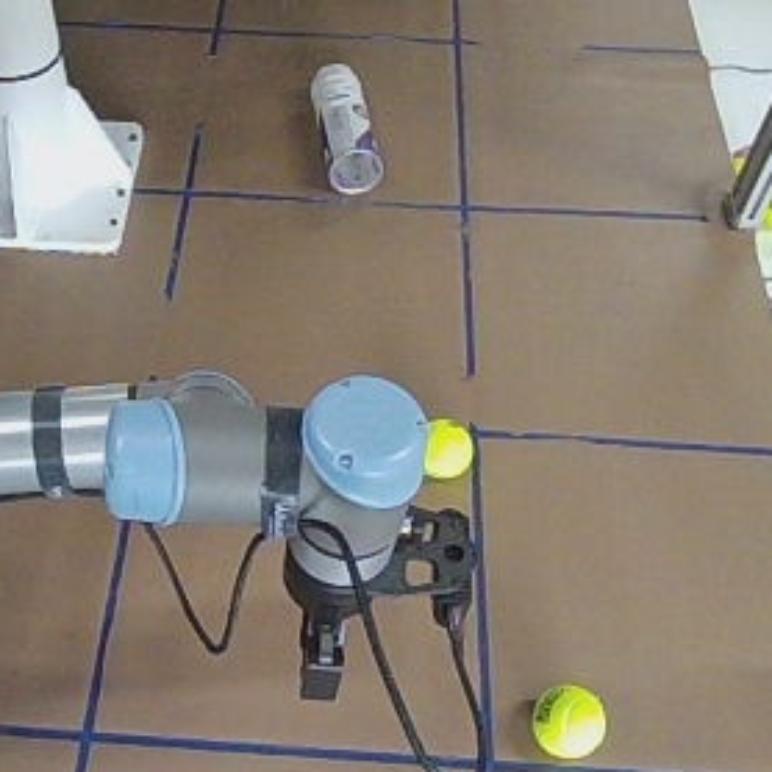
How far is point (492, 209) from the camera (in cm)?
146.0
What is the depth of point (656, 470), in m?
1.207
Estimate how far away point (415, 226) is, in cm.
144.6
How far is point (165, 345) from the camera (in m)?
1.316
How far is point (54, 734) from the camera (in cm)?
102.1
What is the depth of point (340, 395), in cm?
60.8
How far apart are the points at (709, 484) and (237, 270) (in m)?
0.656
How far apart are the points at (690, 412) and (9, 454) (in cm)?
87.1
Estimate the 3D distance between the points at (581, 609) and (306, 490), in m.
0.595
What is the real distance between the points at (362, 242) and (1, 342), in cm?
50.5
